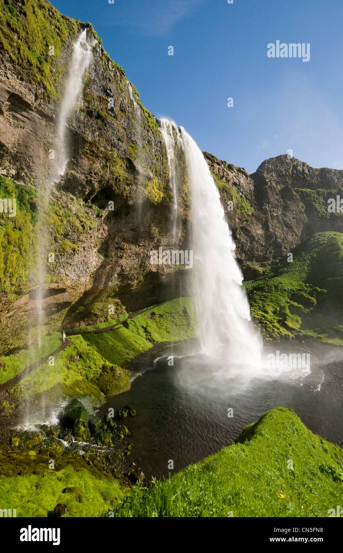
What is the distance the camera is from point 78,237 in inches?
864

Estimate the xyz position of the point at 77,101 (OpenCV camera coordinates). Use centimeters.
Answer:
(-824, -1539, 2109)

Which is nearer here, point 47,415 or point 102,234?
point 47,415

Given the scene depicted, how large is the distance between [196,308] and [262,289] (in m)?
24.4

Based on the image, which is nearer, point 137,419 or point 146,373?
point 137,419

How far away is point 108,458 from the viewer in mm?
14773

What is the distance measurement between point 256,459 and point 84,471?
874cm

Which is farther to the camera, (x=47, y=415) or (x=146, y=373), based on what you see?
(x=146, y=373)

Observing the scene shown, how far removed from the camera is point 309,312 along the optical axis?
49031 mm

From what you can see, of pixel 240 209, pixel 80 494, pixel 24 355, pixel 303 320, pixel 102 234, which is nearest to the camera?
pixel 80 494

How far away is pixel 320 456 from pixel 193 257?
3106 centimetres

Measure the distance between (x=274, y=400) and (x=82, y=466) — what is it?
54.3ft

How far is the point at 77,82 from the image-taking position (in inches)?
832

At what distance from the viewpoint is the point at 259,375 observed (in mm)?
27422

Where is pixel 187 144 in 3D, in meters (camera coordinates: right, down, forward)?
(2.44, -19.76, 36.00)

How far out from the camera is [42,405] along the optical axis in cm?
1931

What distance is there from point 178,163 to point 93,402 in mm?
31455

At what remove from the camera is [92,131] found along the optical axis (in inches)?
869

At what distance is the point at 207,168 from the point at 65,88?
83.5 feet

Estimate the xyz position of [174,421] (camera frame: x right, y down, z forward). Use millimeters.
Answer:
(249, 11335, 18781)

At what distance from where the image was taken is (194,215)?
37.3 meters

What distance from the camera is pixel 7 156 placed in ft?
55.2

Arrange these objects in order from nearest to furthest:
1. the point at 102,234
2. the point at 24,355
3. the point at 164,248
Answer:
1. the point at 24,355
2. the point at 102,234
3. the point at 164,248
